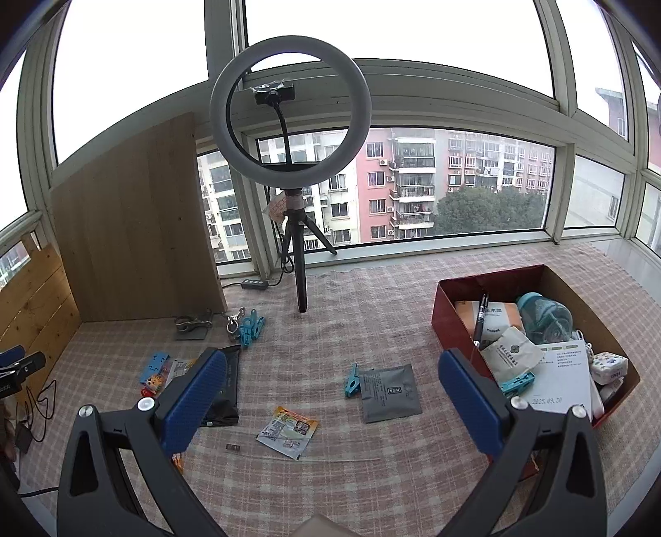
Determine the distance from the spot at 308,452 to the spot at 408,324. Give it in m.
In the real scene, the spot at 308,452 and the spot at 408,324 are separated by 0.263 meters, point to point.

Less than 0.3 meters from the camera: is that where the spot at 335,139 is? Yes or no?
No.

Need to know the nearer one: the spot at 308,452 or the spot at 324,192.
Of the spot at 308,452 and the spot at 324,192, nearest the camera position is the spot at 308,452.

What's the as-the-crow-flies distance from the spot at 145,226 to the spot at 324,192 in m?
distance from the spot at 145,226 to the spot at 324,192 is roughly 0.404 meters

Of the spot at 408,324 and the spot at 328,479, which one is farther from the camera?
Checking the spot at 328,479 against the spot at 408,324, the farther from the camera turns out to be the spot at 408,324.

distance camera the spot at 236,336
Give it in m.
The spot at 236,336 lies at roughly 0.417 meters from the camera.

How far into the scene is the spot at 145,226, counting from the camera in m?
Seen from the camera, the spot at 145,226 lies at a depth of 0.413 meters.

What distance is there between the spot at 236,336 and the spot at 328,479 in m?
The real-world distance between the spot at 236,336 and the spot at 328,479 is approximately 0.286 meters.

